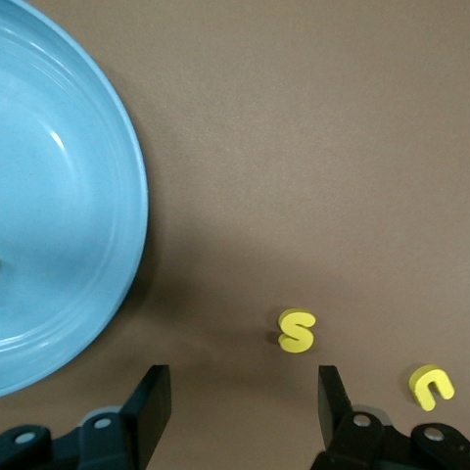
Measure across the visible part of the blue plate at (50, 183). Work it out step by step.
Real size ~ 16.4 cm
Edges: (49, 20), (49, 373)
Size in the image = 373 - 20 = 353 px
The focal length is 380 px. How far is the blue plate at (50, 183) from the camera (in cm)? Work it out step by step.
Distance from the camera = focal length * real size / size in the image = 380 * 16.4 / 353 = 17.7 cm
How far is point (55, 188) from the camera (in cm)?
19.4
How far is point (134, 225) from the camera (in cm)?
18.5
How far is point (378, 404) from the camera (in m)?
0.240
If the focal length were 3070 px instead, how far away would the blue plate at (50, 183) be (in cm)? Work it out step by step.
Distance from the camera = focal length * real size / size in the image = 3070 * 16.4 / 353 = 142.6 cm
